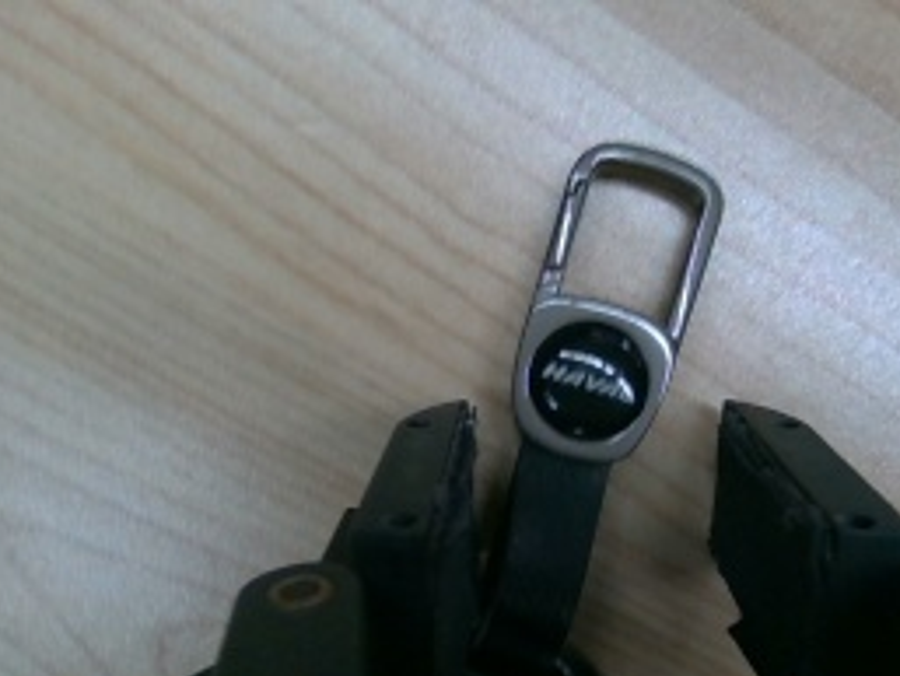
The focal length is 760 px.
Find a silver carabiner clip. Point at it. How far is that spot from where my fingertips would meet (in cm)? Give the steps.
Where the fingertips would meet: at (591, 464), depth ≈ 11.2 cm
Silver carabiner clip: at (597, 359), depth ≈ 10.1 cm
Forward = object depth − fingertip depth = 10.1 − 11.2 = -1.1 cm
Right of the fingertips ≈ 0.0 cm
Down from the fingertips ≈ -1.5 cm
Total distance = √(forward² + right² + down²) = √((-1.1)² + 0.0² + (-1.5)²) = 1.9 cm
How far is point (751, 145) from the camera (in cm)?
10.8
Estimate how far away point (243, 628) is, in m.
0.06
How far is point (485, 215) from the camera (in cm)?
10.8
